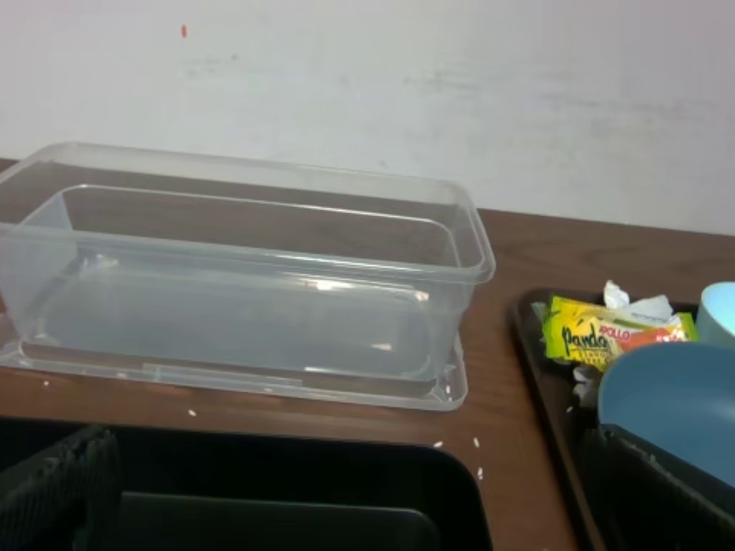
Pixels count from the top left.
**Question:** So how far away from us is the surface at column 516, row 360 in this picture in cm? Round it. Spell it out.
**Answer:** thirty-eight centimetres

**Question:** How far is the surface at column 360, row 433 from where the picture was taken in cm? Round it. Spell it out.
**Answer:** thirty-one centimetres

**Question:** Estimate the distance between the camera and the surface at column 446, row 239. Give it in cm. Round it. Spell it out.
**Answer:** thirty-eight centimetres

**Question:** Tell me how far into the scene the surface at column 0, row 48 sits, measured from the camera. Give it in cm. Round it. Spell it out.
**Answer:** fifty-two centimetres

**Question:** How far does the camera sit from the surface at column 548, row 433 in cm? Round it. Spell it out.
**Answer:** thirty-three centimetres

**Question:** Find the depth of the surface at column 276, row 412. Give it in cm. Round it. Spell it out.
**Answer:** thirty-one centimetres

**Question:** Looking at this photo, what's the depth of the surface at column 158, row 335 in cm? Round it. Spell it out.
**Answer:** thirty-two centimetres

